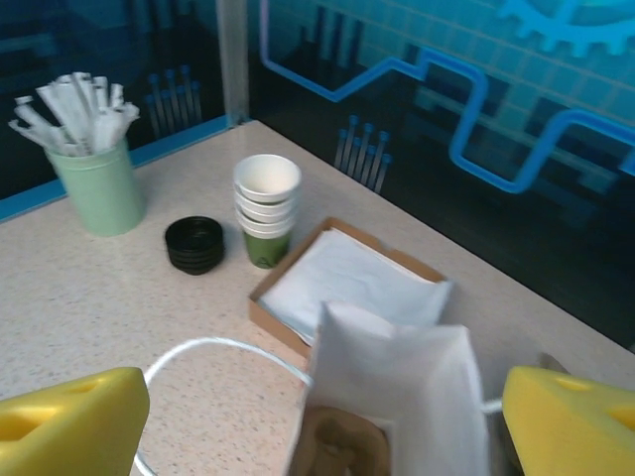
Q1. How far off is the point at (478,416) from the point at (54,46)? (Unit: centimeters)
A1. 79.3 cm

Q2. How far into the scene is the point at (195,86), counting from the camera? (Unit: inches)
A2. 34.3 in

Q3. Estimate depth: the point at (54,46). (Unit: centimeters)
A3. 63.3 cm

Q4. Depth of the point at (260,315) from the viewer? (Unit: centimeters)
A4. 53.7 cm

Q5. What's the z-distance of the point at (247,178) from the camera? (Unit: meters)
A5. 0.533 m

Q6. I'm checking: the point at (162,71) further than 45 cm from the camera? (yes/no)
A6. Yes

